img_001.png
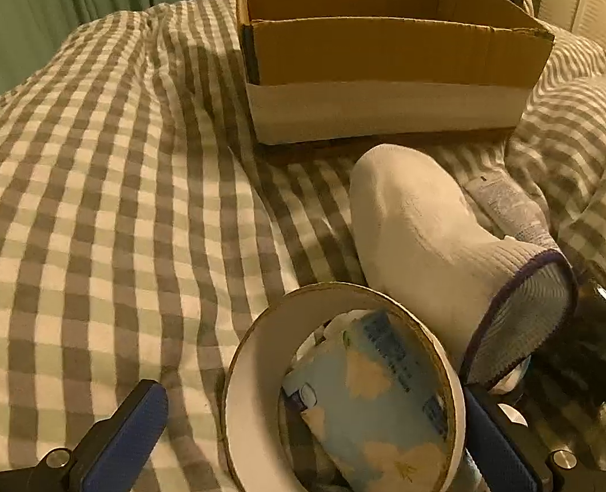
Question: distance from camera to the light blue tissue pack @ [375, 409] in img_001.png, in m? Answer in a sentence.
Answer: The light blue tissue pack @ [375, 409] in img_001.png sits 0.104 m from the camera.

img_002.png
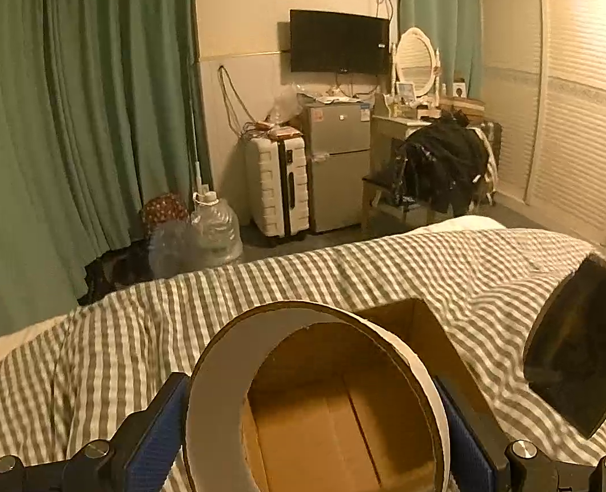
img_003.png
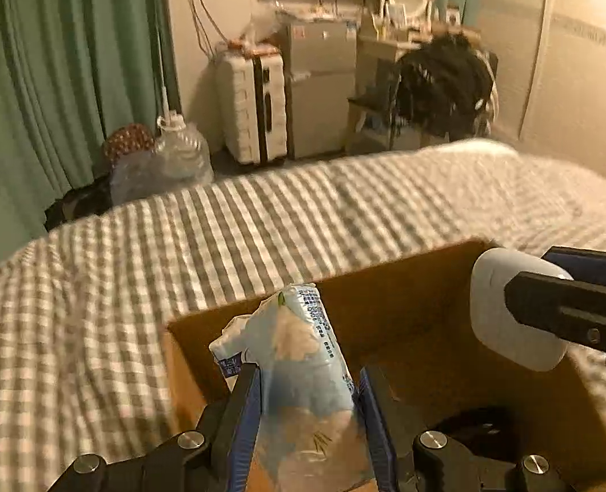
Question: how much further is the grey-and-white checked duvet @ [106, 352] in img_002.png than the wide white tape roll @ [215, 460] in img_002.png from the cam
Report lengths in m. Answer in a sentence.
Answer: Seen from the camera, the grey-and-white checked duvet @ [106, 352] in img_002.png lies further off than the wide white tape roll @ [215, 460] in img_002.png by about 0.271 m.

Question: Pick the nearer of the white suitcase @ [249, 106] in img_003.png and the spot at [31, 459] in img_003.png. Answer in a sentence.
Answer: Of the white suitcase @ [249, 106] in img_003.png and the spot at [31, 459] in img_003.png, the one in front from the camera's view is the spot at [31, 459] in img_003.png.

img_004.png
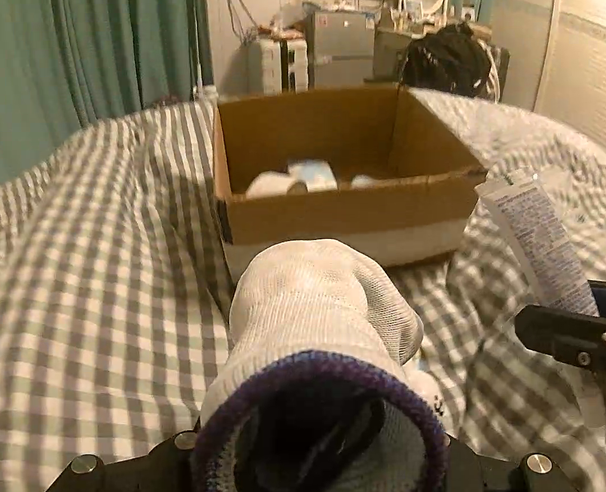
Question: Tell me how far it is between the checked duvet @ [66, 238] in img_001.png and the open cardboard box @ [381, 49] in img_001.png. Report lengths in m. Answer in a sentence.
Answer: The distance of the checked duvet @ [66, 238] in img_001.png from the open cardboard box @ [381, 49] in img_001.png is about 0.186 m.

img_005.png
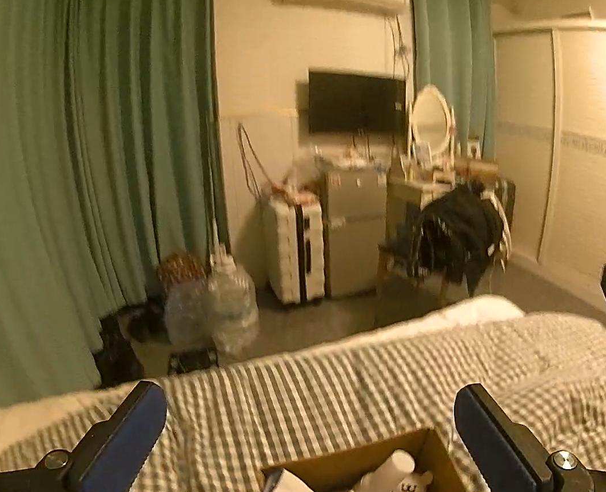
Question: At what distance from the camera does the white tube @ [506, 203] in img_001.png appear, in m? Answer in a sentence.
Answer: The camera sees the white tube @ [506, 203] in img_001.png at a depth of 0.203 m.

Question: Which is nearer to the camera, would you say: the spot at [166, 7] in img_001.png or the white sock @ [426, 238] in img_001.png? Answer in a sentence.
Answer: Between the spot at [166, 7] in img_001.png and the white sock @ [426, 238] in img_001.png, the one more in the foreground is the white sock @ [426, 238] in img_001.png.

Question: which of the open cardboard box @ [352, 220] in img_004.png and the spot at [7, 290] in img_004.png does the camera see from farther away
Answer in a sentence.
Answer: Of the open cardboard box @ [352, 220] in img_004.png and the spot at [7, 290] in img_004.png, the camera is farther from the open cardboard box @ [352, 220] in img_004.png.

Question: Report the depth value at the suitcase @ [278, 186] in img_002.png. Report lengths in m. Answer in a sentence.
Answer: Relative to the camera, the suitcase @ [278, 186] in img_002.png sits at a depth of 1.958 m.

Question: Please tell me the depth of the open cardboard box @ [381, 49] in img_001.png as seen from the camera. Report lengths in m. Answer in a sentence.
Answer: The open cardboard box @ [381, 49] in img_001.png sits 0.178 m from the camera.

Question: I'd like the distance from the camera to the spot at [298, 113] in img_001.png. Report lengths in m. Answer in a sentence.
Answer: The image puts the spot at [298, 113] in img_001.png at a depth of 0.213 m.

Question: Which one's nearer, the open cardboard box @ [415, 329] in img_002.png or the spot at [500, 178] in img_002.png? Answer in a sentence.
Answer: Out of the open cardboard box @ [415, 329] in img_002.png and the spot at [500, 178] in img_002.png, closest to the camera is the open cardboard box @ [415, 329] in img_002.png.

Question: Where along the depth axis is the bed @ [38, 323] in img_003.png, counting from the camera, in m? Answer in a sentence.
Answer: The camera sees the bed @ [38, 323] in img_003.png at a depth of 0.229 m.

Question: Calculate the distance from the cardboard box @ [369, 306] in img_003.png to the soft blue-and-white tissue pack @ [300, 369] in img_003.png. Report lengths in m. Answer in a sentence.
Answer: The Euclidean distance from the cardboard box @ [369, 306] in img_003.png to the soft blue-and-white tissue pack @ [300, 369] in img_003.png measures 0.134 m.

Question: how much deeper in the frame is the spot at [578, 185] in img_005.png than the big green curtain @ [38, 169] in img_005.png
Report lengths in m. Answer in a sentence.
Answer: The depth gap between the big green curtain @ [38, 169] in img_005.png and the farther spot at [578, 185] in img_005.png is 0.712 m.

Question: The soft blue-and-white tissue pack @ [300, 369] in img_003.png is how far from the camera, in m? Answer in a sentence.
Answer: The distance between the lens and the soft blue-and-white tissue pack @ [300, 369] in img_003.png is 0.102 m.

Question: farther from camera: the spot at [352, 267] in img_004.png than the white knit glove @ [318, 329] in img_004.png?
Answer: yes

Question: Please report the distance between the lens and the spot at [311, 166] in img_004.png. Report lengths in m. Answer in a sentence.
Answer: The camera is separated from the spot at [311, 166] in img_004.png by 0.402 m.

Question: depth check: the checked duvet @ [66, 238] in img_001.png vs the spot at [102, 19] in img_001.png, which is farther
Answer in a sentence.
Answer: Looking at the checked duvet @ [66, 238] in img_001.png and the spot at [102, 19] in img_001.png, the one further back is the spot at [102, 19] in img_001.png.

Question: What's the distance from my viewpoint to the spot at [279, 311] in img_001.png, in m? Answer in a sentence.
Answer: The distance between the lens and the spot at [279, 311] in img_001.png is 0.124 m.

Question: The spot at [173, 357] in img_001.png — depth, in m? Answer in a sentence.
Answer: The spot at [173, 357] in img_001.png appears at a camera distance of 0.114 m.

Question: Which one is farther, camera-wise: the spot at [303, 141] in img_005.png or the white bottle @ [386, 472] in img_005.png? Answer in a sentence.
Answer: For the spot at [303, 141] in img_005.png versus the white bottle @ [386, 472] in img_005.png, the deeper object is the spot at [303, 141] in img_005.png.

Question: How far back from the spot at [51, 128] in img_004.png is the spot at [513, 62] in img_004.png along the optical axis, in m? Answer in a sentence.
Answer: Measured from the camera, the spot at [513, 62] in img_004.png sits behind the spot at [51, 128] in img_004.png by 0.894 m.

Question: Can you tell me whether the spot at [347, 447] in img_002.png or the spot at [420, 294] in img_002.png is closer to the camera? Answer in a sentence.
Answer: Looking at the spot at [347, 447] in img_002.png and the spot at [420, 294] in img_002.png, the camera sits closer to the spot at [347, 447] in img_002.png.

